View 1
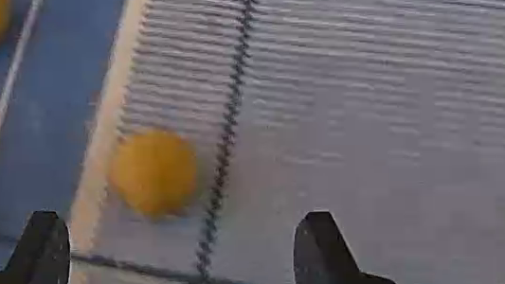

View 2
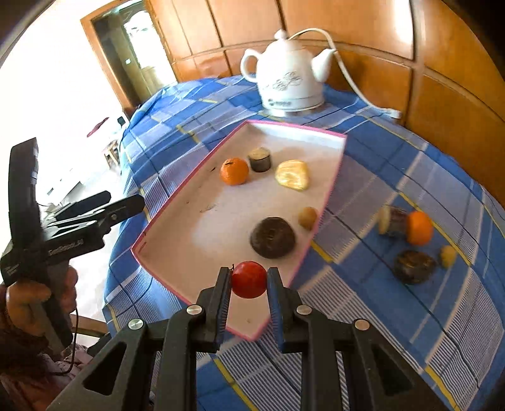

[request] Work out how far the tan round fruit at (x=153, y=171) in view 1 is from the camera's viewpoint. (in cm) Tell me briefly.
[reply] Somewhere near 15.3 cm.
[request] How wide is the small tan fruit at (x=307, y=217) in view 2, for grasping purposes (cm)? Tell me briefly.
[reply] Just about 2.2 cm.
